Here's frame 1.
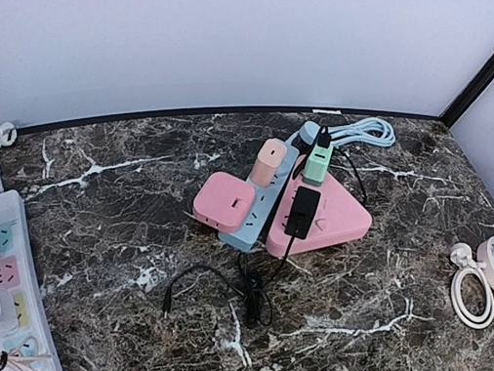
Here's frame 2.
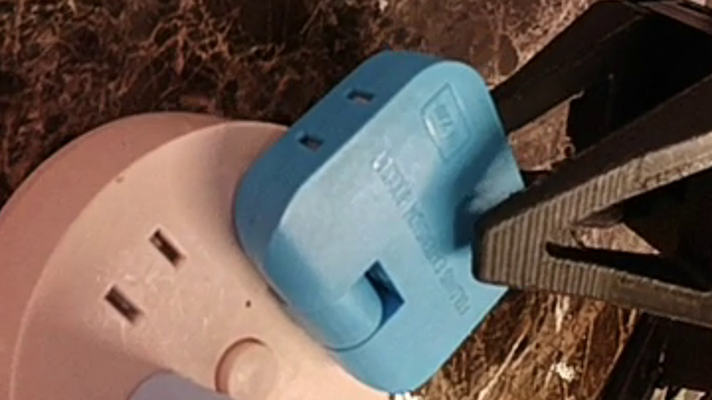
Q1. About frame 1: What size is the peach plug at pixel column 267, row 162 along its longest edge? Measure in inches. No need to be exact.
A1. 2 in

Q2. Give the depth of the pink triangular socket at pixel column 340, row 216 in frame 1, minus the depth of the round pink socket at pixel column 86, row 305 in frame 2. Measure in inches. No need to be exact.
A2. 12 in

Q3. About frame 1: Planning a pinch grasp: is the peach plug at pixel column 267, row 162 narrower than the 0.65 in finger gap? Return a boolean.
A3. false

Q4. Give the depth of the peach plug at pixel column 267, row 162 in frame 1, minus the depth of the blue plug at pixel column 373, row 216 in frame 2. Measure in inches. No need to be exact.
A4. 10 in

